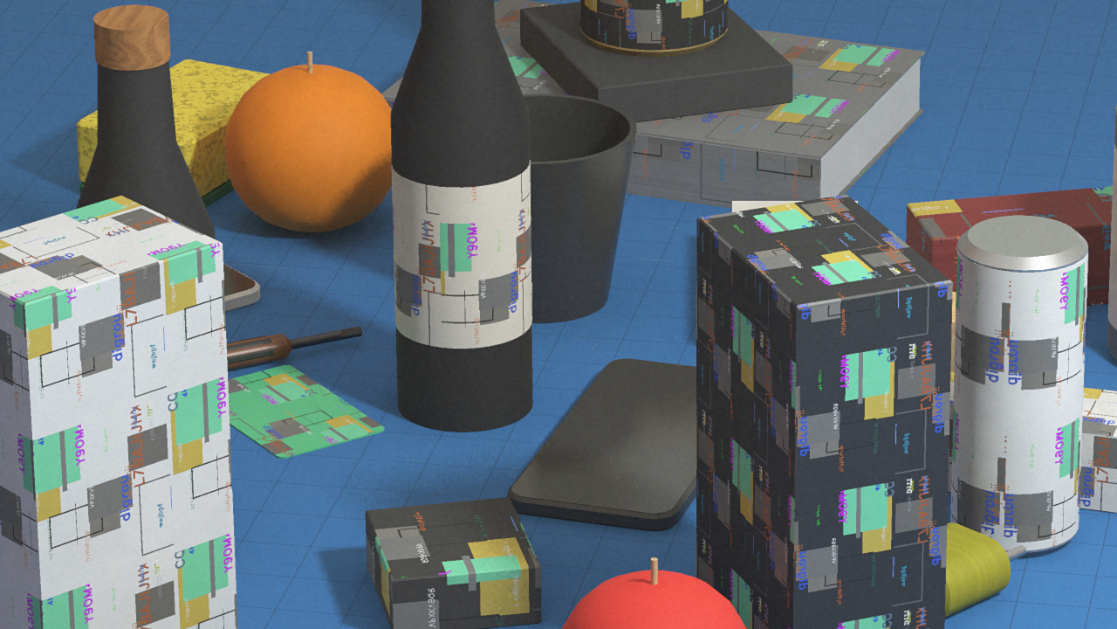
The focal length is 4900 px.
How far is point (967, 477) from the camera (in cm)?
201.8
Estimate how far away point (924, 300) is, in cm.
185.5
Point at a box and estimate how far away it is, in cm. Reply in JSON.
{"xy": [821, 419], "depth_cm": 185.7}
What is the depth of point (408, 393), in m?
2.15
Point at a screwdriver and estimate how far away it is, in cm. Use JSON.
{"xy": [277, 347], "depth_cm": 221.1}
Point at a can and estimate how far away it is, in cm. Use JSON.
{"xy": [1019, 381], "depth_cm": 198.9}
